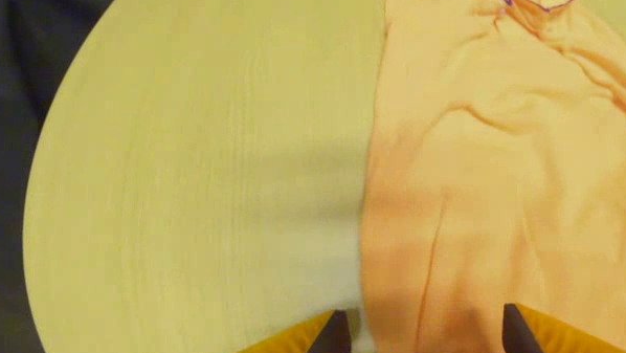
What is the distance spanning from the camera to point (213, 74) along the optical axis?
11.09 inches

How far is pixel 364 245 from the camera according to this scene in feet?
0.627

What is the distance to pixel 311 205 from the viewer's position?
0.212 m

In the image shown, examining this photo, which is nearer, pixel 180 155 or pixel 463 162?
pixel 463 162

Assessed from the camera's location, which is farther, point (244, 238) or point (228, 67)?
point (228, 67)

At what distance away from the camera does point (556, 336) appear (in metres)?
0.087

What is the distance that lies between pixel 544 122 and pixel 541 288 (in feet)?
0.441

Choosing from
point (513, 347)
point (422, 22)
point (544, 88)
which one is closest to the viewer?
point (513, 347)

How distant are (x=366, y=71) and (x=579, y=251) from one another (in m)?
0.216

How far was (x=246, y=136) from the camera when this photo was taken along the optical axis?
9.62 inches

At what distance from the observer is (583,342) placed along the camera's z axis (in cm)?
7.7

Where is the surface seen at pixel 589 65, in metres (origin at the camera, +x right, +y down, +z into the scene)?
(0.233, -0.114, 0.202)

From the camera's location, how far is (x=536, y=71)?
213 millimetres

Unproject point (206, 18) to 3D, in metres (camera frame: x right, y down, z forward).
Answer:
(-0.135, -0.193, 0.329)

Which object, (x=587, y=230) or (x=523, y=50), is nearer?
(x=587, y=230)

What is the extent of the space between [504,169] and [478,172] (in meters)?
0.018

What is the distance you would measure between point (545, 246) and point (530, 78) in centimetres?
15.3

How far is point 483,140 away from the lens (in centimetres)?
19.8

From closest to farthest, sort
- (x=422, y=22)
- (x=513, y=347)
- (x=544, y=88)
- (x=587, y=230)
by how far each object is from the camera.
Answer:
1. (x=513, y=347)
2. (x=587, y=230)
3. (x=544, y=88)
4. (x=422, y=22)

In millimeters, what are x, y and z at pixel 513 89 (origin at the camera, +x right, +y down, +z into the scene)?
(146, -76, 209)

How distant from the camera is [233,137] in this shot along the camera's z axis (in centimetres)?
24.7

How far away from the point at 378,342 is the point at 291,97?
20.0 cm

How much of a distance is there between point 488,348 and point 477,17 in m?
0.304
